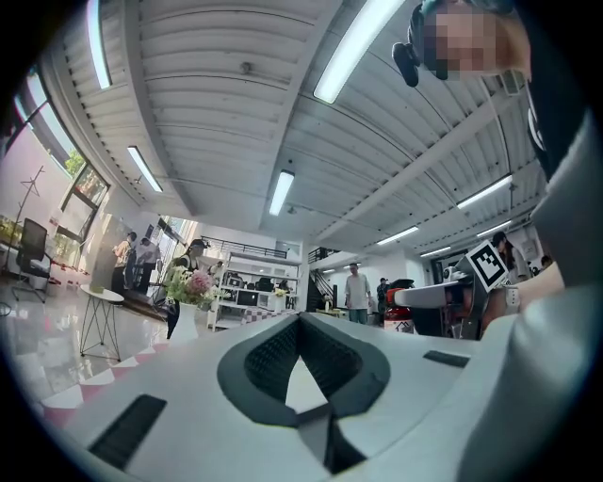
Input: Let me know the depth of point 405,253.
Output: 4.667 m
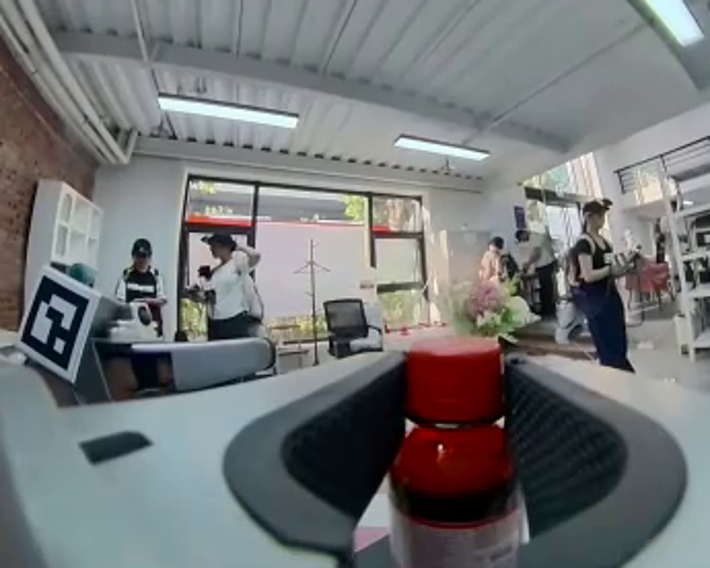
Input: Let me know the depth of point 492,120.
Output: 2.872 m
